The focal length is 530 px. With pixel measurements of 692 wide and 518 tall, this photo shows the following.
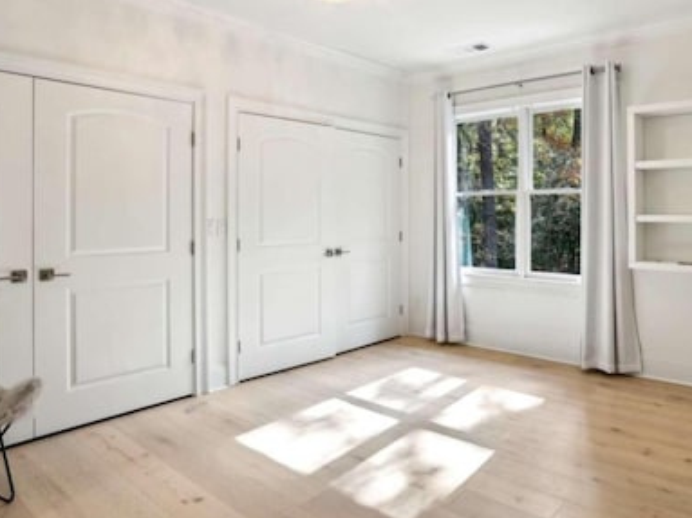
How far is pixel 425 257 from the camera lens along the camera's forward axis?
519 cm

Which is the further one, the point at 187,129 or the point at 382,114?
the point at 382,114

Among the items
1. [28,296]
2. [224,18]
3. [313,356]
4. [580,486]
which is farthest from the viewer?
[313,356]

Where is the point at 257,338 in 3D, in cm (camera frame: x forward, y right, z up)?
(422, -63, -59)

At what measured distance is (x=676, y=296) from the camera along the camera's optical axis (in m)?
3.53

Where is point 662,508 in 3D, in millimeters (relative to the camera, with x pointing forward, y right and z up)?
(2092, 1342, -1058)

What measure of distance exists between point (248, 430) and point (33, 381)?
3.71ft

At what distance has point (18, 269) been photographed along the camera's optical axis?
10.4ft

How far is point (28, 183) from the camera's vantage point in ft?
10.4

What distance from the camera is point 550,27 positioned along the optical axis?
3.63 meters

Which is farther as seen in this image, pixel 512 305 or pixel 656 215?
pixel 512 305

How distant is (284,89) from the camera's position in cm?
424

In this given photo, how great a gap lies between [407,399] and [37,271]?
7.48 ft

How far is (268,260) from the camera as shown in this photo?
4.23 meters

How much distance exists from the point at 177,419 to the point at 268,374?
894 millimetres

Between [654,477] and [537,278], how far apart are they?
2.22 meters

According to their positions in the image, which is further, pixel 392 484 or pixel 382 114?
pixel 382 114

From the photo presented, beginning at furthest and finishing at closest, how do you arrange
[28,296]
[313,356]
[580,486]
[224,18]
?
1. [313,356]
2. [224,18]
3. [28,296]
4. [580,486]

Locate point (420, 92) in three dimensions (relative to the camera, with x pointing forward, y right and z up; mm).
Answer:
(5113, 759, 1669)

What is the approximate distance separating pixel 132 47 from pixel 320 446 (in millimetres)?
2667

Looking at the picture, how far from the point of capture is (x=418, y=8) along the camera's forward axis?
341 cm

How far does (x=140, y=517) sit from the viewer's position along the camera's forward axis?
2419 millimetres

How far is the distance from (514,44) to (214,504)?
12.3 ft
